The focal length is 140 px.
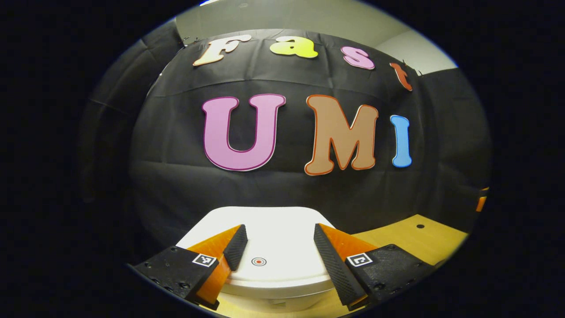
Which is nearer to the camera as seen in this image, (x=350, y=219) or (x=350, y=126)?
(x=350, y=126)

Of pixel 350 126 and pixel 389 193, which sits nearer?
pixel 350 126

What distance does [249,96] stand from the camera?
434 mm

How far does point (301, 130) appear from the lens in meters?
0.44

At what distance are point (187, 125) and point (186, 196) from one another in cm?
31.2

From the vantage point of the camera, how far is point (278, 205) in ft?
1.55

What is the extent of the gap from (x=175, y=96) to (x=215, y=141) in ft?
1.16

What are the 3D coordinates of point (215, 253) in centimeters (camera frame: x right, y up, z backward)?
(-5.2, -8.1, -7.5)

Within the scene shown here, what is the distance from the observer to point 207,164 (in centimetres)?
44.7

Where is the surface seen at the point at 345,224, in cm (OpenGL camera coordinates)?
(27.6, -31.5, -50.6)

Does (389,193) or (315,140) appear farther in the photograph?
(389,193)

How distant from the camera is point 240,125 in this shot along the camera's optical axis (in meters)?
0.45

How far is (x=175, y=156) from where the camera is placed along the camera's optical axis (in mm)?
425

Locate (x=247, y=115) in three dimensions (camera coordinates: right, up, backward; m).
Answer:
(-0.117, 0.173, -0.442)

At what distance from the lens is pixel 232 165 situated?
1.481ft

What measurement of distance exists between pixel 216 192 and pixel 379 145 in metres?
0.68

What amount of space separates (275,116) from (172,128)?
0.42 metres

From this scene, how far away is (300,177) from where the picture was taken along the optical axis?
46.0 centimetres

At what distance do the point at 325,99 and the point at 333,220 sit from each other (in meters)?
0.52

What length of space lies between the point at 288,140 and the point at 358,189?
35.2 cm

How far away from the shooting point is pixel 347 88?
44.4 cm
